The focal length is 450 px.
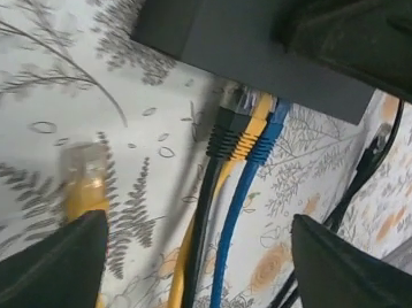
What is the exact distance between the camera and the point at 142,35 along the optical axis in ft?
0.49

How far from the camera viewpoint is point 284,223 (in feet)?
1.02

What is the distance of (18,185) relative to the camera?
0.14 m

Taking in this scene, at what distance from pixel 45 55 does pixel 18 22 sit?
13 mm

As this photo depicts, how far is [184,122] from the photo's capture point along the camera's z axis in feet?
0.62

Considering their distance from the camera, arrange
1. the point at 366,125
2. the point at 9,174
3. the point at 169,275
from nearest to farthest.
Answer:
the point at 9,174
the point at 169,275
the point at 366,125

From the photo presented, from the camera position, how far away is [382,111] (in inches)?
13.93

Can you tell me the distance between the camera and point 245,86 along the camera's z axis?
0.17 metres

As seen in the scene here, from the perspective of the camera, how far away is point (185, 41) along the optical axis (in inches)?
5.42

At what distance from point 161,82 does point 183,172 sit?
4.9cm

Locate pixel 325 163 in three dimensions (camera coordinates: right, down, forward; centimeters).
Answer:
(8.3, 0.7, 31.6)

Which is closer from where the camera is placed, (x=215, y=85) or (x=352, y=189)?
(x=215, y=85)

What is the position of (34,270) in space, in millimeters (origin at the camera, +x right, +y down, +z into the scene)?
(-35, 24, 91)

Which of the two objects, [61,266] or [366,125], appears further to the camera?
[366,125]

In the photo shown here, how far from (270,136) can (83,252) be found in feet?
0.39

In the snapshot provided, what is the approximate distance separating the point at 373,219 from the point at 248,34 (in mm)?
373

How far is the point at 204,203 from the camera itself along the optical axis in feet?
0.66
